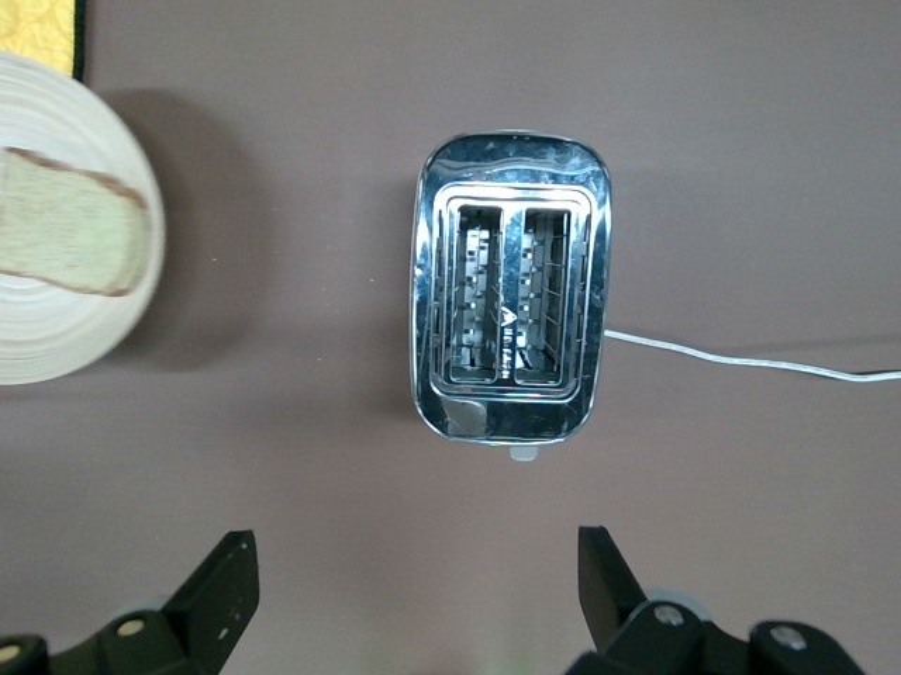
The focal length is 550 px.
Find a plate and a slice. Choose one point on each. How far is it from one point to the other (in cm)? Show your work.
Plate: pixel (58, 329), depth ≈ 60.5 cm
Slice: pixel (73, 225), depth ≈ 58.8 cm
Difference in the image plane ≈ 11.7 cm
Depth difference = 60.5 - 58.8 = 1.7 cm
Straight-line distance = sqrt(difference in the image plane^2 + depth difference^2) = sqrt(11.7^2 + 1.7^2) = 11.8 cm
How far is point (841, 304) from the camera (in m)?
0.598
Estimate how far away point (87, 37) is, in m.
0.577
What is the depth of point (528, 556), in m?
0.659
